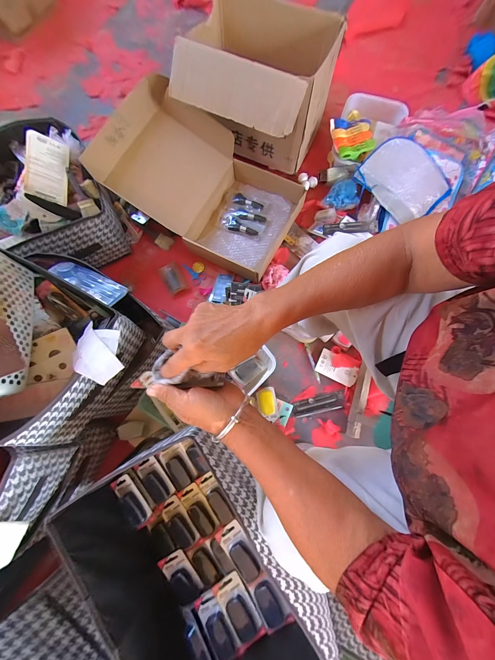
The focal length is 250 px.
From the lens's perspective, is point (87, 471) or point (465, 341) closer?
point (465, 341)

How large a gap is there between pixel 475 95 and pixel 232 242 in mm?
1108

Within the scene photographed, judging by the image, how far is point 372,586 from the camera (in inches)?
8.11

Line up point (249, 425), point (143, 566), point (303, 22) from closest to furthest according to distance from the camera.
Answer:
1. point (249, 425)
2. point (143, 566)
3. point (303, 22)

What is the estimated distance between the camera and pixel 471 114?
34.60 inches

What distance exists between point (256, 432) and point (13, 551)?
1.740 ft

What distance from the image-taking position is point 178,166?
79.9 centimetres

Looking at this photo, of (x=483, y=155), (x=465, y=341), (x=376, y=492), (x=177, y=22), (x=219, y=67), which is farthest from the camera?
(x=177, y=22)

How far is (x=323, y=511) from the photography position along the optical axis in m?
0.243

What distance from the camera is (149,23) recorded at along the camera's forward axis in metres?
0.955

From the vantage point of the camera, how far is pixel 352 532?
23.4cm

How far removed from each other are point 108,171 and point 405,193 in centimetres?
87.8

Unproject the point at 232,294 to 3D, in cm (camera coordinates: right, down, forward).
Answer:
(-4.2, -10.1, 71.7)

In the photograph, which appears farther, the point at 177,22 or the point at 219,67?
the point at 177,22

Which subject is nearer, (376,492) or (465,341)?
(465,341)

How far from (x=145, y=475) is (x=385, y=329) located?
55.3 centimetres

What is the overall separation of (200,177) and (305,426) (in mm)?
854

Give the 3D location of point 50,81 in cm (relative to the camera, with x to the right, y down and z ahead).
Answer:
(-76.6, -96.7, 97.8)

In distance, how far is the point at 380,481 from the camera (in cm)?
32.5

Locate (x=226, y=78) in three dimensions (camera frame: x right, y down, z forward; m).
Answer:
(-0.055, -0.645, 0.644)

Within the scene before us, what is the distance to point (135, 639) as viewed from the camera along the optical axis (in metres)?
0.415

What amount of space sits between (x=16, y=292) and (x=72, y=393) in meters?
0.228

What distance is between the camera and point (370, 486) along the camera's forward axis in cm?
31.6
